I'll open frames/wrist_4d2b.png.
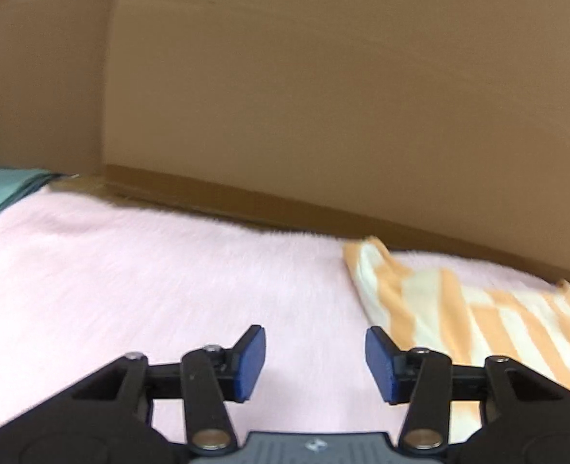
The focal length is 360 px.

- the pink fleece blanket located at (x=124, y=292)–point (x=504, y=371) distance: 16.3 centimeters
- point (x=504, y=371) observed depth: 8.5 centimeters
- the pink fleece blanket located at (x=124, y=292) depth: 16.4 centimeters
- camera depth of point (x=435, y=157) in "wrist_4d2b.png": 27.4 centimeters
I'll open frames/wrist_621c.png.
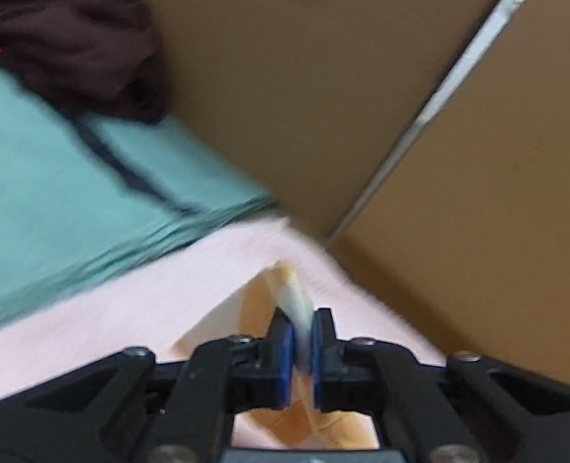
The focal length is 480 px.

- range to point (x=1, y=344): 17.5 centimeters
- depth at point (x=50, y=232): 25.3 centimeters
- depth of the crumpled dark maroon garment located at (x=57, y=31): 34.6 centimeters
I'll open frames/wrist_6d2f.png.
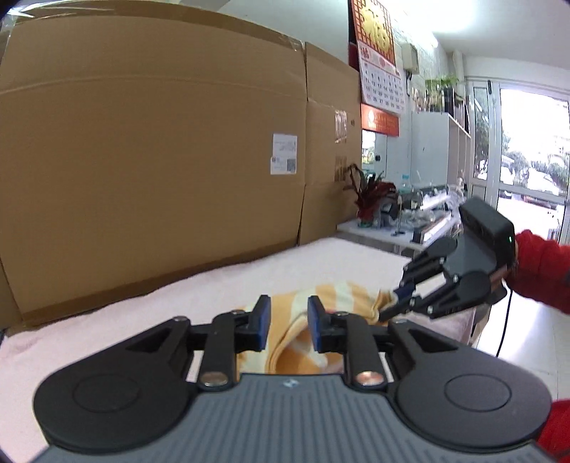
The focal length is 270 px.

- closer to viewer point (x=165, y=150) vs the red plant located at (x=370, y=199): Point (x=165, y=150)
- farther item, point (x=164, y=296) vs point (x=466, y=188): Point (x=466, y=188)
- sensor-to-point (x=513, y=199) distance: 164.8 centimeters
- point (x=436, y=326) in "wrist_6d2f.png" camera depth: 32.1 centimeters
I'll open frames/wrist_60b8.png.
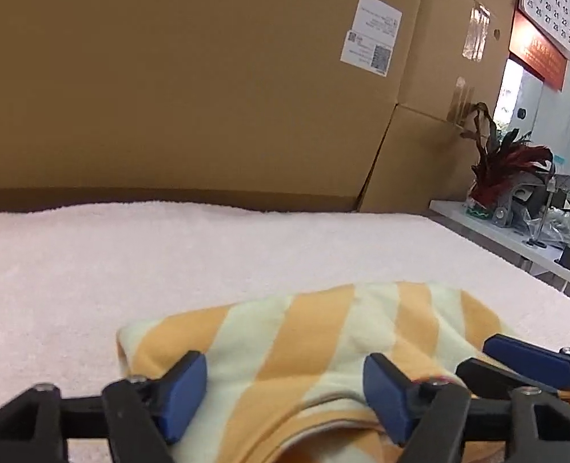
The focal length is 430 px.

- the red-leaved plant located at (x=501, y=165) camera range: 61.5 centimeters
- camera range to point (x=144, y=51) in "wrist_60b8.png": 34.7 centimeters
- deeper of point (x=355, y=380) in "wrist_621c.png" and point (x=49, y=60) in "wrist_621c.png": Point (x=49, y=60) in "wrist_621c.png"
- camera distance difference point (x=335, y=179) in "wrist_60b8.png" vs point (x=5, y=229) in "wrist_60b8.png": 25.1 centimeters
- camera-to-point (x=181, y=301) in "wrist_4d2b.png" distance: 16.9 centimeters
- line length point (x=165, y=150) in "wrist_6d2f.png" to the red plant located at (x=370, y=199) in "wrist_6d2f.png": 56.7 centimeters
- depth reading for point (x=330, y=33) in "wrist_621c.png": 39.4 centimeters
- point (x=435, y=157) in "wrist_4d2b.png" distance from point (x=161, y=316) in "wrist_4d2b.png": 23.7 centimeters
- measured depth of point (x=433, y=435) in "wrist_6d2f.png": 3.7 centimeters
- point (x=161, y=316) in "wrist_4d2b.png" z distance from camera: 15.7 centimeters
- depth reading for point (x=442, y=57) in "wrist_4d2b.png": 22.8 centimeters
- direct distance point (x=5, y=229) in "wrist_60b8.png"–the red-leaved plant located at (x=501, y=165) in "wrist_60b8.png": 66.3 centimeters
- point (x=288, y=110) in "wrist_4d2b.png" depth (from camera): 25.9 centimeters
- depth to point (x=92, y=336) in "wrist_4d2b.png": 13.7 centimeters
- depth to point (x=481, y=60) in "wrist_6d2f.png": 145.6 centimeters
